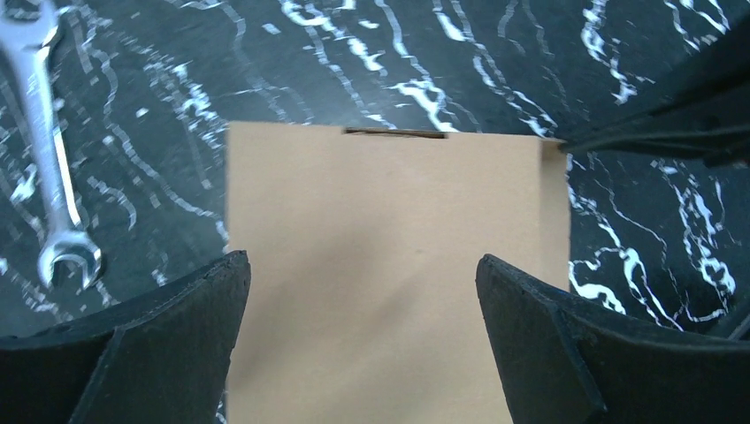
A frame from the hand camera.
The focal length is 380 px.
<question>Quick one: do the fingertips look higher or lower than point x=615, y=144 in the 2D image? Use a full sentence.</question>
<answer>In the 2D image, the fingertips appear lower than point x=615, y=144.</answer>
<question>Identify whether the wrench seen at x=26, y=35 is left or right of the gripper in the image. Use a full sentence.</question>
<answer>Horizontally, the wrench seen at x=26, y=35 is offset from the gripper to the left.</answer>
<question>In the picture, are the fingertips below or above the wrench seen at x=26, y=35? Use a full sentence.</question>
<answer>In the picture, the fingertips are below the wrench seen at x=26, y=35.</answer>
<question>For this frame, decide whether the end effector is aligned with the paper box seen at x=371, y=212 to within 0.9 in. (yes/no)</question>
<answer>No.</answer>
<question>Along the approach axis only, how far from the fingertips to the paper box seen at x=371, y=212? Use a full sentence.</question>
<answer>The axial distance from the jaws to the paper box seen at x=371, y=212 is 2.1 in.</answer>
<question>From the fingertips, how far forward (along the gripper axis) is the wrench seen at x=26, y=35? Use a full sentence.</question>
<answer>Ignoring sideways offset, the wrench seen at x=26, y=35 is ahead of the fingertips along the approach axis by 5.9 in.</answer>
